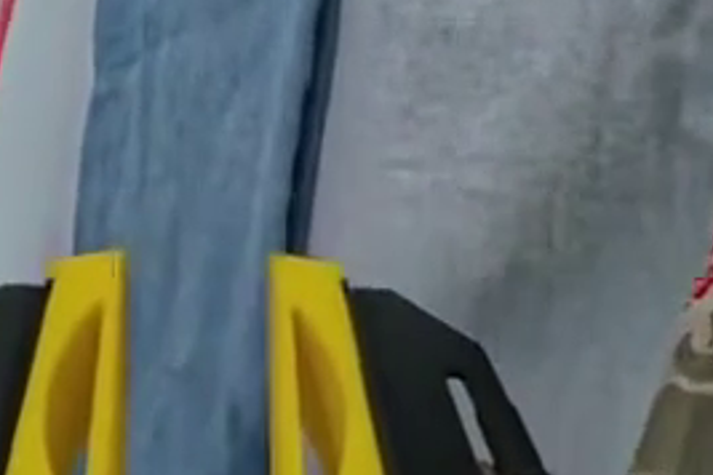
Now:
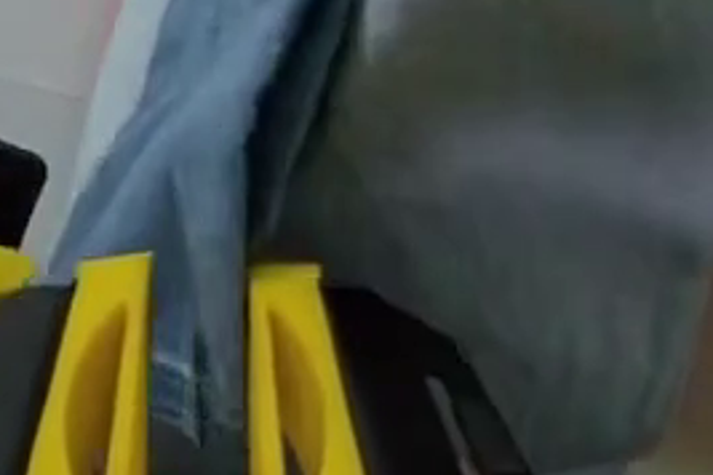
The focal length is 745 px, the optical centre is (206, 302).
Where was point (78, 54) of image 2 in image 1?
out of view
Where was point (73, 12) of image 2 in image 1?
out of view
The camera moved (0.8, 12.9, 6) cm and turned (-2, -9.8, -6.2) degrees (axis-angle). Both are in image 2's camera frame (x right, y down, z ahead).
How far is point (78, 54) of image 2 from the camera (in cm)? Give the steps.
Same point in image 1: out of view, so can't triangulate
Depth by eye ≈ 118.8 cm
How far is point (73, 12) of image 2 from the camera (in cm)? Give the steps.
Same point in image 1: out of view, so can't triangulate
Depth by eye ≈ 116.6 cm
